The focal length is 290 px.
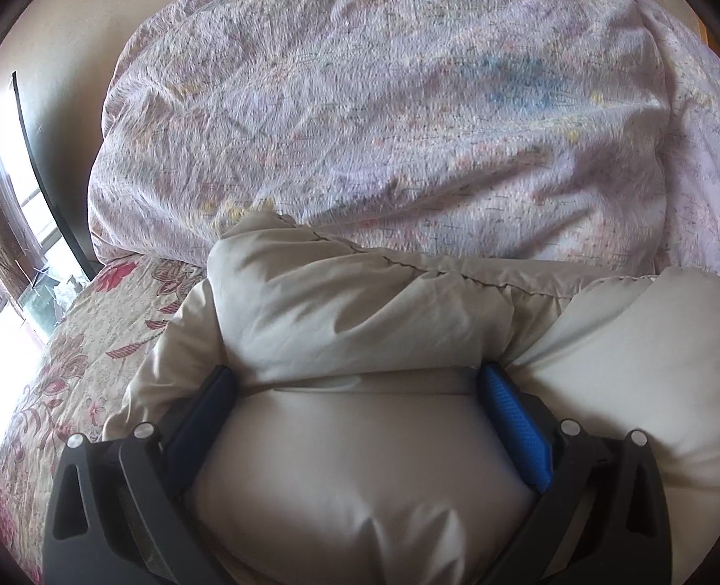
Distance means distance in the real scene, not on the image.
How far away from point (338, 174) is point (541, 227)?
0.119 m

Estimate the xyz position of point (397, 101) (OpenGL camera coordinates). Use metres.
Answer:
(0.022, 0.111, -0.142)

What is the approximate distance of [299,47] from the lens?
14.6 cm

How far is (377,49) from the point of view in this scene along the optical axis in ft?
0.435

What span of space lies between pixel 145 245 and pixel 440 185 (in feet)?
0.851

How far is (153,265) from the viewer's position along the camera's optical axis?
0.250 m

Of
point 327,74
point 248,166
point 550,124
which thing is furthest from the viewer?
point 248,166

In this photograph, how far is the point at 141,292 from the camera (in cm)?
22.1

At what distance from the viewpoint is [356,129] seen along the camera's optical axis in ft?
0.509

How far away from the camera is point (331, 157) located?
0.162m

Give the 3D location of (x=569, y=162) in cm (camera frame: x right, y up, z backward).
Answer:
(10.9, 6.7, -11.0)

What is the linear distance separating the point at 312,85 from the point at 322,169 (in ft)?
0.203

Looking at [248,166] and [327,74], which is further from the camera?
[248,166]

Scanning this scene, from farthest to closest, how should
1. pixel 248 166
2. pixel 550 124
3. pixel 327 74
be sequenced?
pixel 248 166, pixel 327 74, pixel 550 124

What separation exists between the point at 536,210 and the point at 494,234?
0.092 feet

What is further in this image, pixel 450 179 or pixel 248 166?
pixel 248 166

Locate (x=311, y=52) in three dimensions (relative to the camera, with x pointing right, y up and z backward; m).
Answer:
(-0.033, 0.164, -0.146)

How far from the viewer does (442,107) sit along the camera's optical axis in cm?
13.8

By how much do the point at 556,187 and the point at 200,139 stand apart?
9.77 inches

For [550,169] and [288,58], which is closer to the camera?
[550,169]

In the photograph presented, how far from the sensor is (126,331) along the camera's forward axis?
18.8 centimetres

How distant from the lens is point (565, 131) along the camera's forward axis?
10.6cm

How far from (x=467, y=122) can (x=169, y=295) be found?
25.9 centimetres
